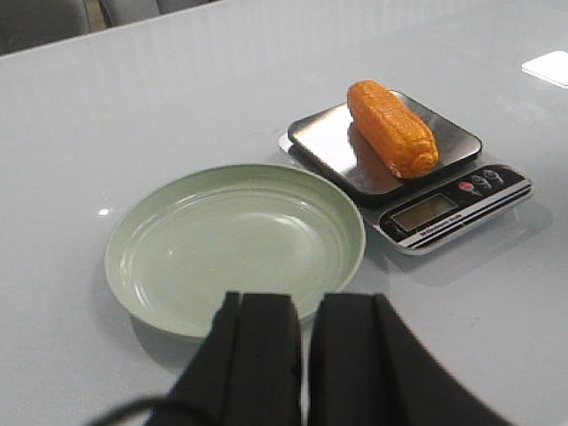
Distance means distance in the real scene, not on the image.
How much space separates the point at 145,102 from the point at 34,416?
1.331ft

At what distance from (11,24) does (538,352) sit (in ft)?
3.197

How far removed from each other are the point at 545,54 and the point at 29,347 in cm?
65.6

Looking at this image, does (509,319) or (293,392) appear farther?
(509,319)

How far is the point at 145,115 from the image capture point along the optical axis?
677 mm

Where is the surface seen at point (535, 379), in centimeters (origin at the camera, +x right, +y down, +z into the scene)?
(16.1, 10.6, 37.9)

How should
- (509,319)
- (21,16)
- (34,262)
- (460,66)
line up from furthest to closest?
(21,16) → (460,66) → (34,262) → (509,319)

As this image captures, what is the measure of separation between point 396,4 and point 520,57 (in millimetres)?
238

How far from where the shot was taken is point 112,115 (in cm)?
68.2

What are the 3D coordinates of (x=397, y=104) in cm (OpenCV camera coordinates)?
(9.8, -9.3, 50.9)

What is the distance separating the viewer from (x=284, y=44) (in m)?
0.806

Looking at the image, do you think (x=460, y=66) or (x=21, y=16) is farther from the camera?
(x=21, y=16)

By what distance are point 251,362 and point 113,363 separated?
1.135 feet

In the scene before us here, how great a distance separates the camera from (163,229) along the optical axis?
49.8 centimetres

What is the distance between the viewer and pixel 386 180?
1.603ft

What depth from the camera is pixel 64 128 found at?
667 millimetres

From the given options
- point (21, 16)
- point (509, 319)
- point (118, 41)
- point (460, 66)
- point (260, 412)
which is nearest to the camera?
point (260, 412)

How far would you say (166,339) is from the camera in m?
0.421

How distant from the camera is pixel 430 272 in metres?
0.456

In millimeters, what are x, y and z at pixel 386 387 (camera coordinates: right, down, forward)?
(15, 25, 87)

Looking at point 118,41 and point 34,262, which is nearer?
point 34,262

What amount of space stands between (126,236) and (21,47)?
0.714 metres

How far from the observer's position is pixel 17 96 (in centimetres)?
73.2
